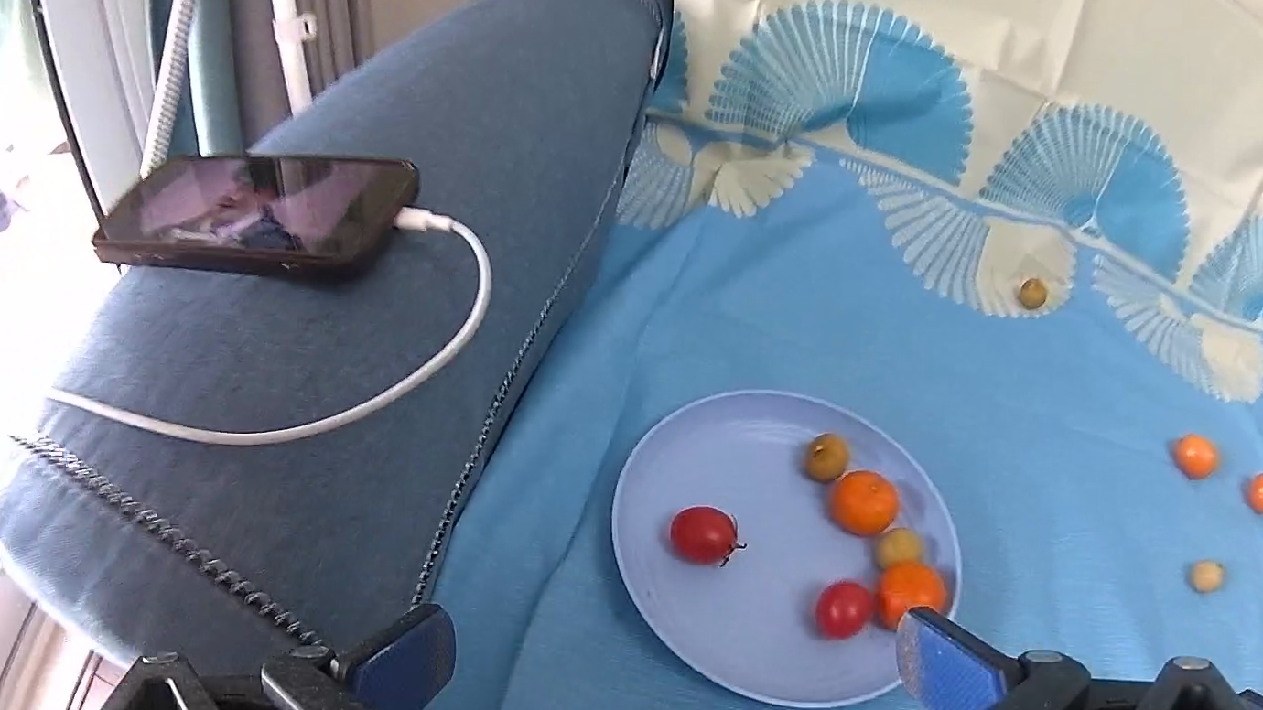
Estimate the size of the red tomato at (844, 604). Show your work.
Physical size ≈ 2.9 cm
Endpoints: (844, 581), (844, 638)
Apparent size = 638 − 581 = 57 px
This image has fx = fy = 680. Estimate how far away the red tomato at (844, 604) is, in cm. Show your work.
Distance = focal length × physical size / apparent size = 680 × 2.9 / 57 = 34.6 cm
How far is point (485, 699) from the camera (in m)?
0.289
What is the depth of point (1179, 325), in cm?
57.0
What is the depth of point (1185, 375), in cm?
52.8
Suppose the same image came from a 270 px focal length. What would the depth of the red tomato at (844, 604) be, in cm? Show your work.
Distance = focal length × physical size / apparent size = 270 × 2.9 / 57 = 13.7 cm
